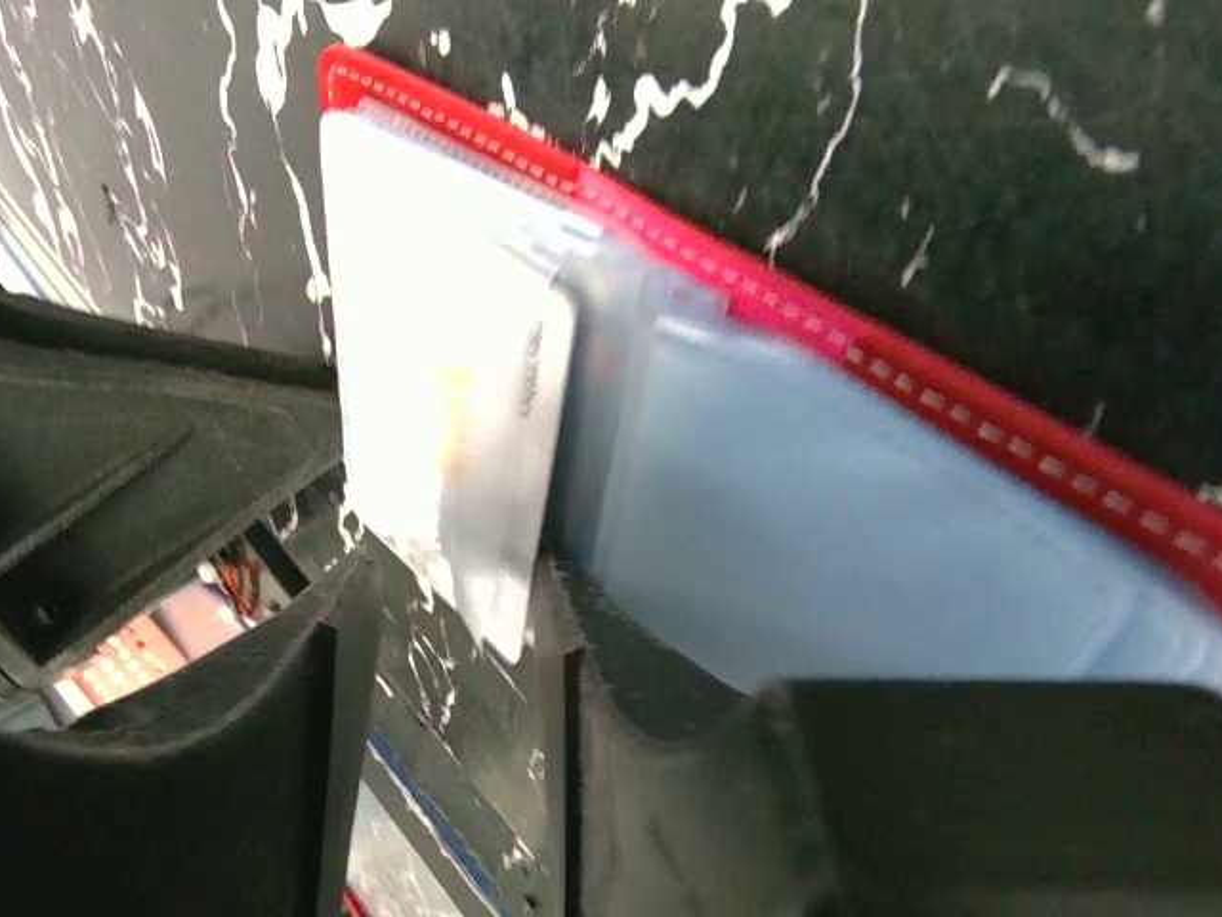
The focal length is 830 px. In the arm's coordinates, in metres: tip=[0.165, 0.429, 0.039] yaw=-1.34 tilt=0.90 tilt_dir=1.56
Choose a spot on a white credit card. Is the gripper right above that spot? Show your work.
White credit card: pixel (453, 319)
Where the gripper would land: (486, 546)
Error right in the image ≈ -0.007 m
Error up in the image ≈ 0.044 m
Image right, in the arm's axes = (cos(yaw), sin(yaw)) = (cos(-1.34), sin(-1.34)) = (0.229, -0.973)
Image up, in the arm's axes = (-sin(yaw), cos(yaw)) = (0.973, 0.229)
Move = error right * image right + error up * image up = -0.007 * (0.229, -0.973) + 0.044 * (0.973, 0.229) = (0.041, 0.017) m
Target = tip + move = (0.165, 0.429) + (0.041, 0.017) = (0.206, 0.446) m
Distance to move = sqrt(0.041^2 + 0.017^2) = 0.044 m
Lined up (within 0.02 m)? 0.044 >= 0.02, so no
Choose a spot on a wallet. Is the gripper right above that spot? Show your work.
Wallet: pixel (820, 505)
Where the gripper would land: (486, 546)
Error right in the image ≈ 0.054 m
Error up in the image ≈ 0.045 m
Image right, in the arm's axes = (cos(yaw), sin(yaw)) = (cos(-1.34), sin(-1.34)) = (0.229, -0.973)
Image up, in the arm's axes = (-sin(yaw), cos(yaw)) = (0.973, 0.229)
Move = error right * image right + error up * image up = 0.054 * (0.229, -0.973) + 0.045 * (0.973, 0.229) = (0.056, -0.042) m
Target = tip + move = (0.165, 0.429) + (0.056, -0.042) = (0.221, 0.387) m
Distance to move = sqrt(0.056^2 + (-0.042)^2) = 0.070 m
Lined up (within 0.02 m)? 0.070 >= 0.02, so no
